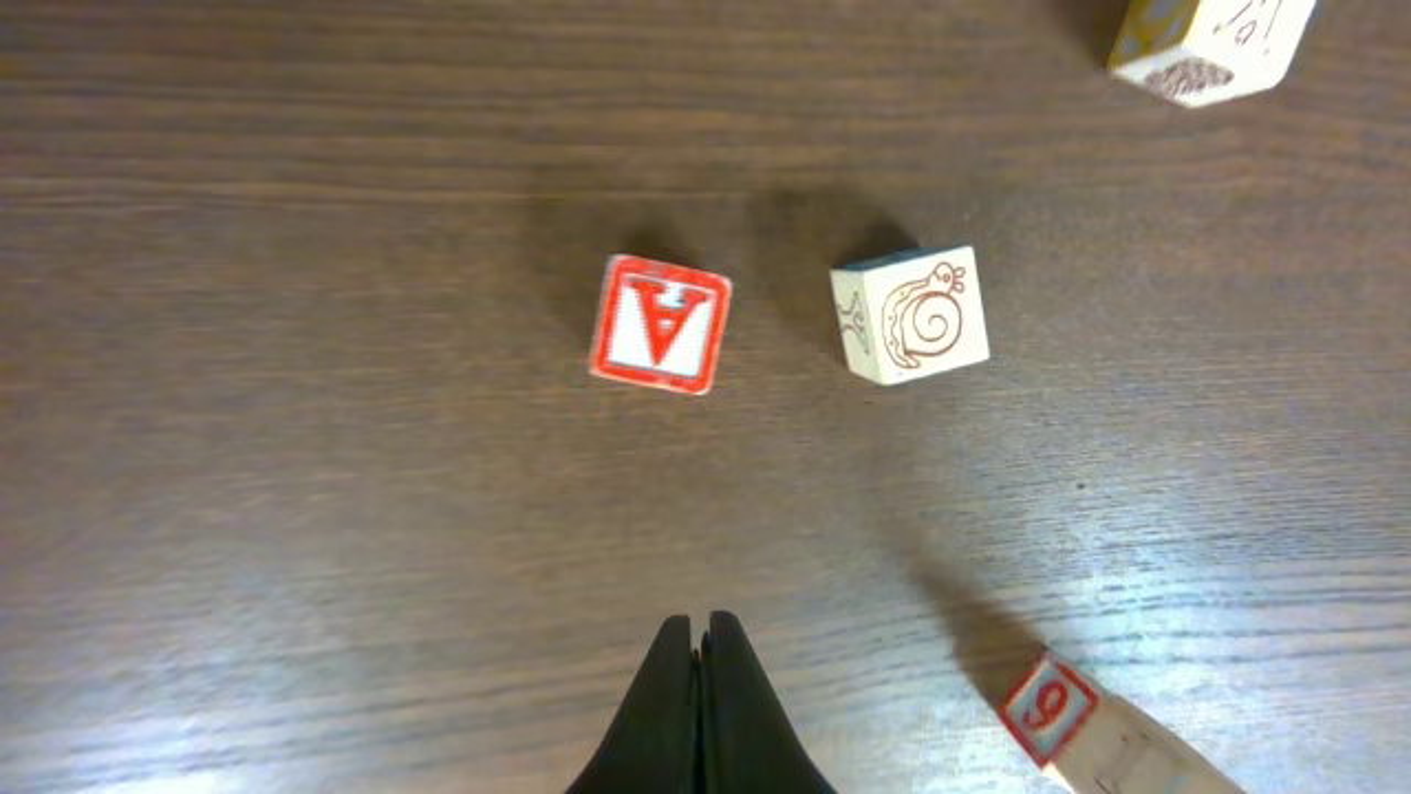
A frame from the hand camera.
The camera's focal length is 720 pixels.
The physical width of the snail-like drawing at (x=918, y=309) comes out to 2 centimeters.
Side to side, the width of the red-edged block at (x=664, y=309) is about 3 centimeters.
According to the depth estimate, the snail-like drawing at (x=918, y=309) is 18 centimeters from the camera.
